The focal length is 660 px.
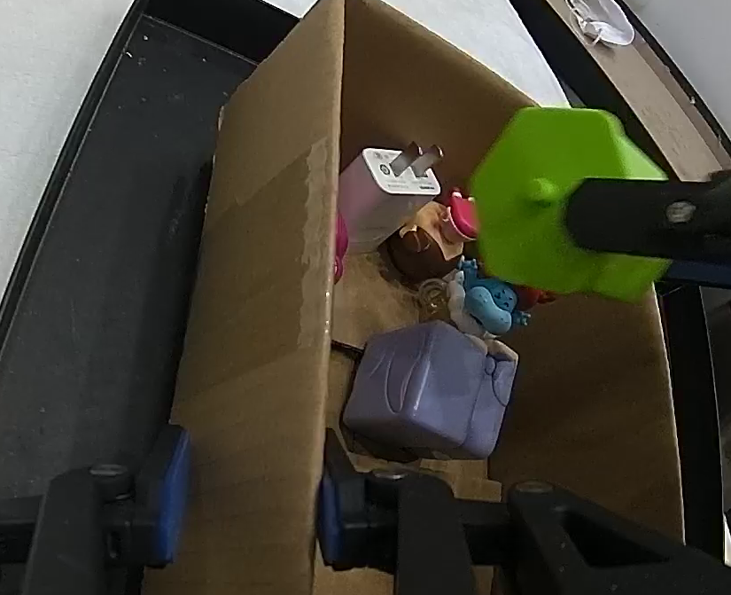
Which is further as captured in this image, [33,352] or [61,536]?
[33,352]

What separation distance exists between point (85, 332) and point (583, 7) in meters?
0.713

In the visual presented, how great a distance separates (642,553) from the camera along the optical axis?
79 mm

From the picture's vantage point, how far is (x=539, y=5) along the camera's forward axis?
54.6 centimetres

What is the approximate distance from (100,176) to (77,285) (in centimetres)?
4.5

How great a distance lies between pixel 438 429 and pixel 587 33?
2.053 feet

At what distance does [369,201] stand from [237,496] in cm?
12.3

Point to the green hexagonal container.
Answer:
[550, 218]

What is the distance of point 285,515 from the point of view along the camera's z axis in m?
0.118

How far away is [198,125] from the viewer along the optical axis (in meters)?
0.256

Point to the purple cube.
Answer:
(423, 394)

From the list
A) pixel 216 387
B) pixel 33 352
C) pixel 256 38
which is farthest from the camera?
pixel 256 38

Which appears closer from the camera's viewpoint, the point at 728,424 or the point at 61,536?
the point at 61,536

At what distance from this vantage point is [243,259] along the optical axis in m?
0.170

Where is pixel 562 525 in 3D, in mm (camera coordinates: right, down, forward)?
(29, 32, 88)

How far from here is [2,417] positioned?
6.57 inches

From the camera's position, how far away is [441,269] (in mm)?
264

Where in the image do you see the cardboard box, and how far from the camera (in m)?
[258, 315], 0.152 m

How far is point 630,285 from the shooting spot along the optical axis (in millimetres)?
165

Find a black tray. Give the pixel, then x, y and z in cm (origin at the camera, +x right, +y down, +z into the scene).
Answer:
(80, 262), at (-9.3, -1.2, 20.2)

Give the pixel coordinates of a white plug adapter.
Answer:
(387, 190)

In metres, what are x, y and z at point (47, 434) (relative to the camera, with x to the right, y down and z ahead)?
(-0.092, 0.041, 0.174)

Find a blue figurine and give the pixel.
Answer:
(487, 302)
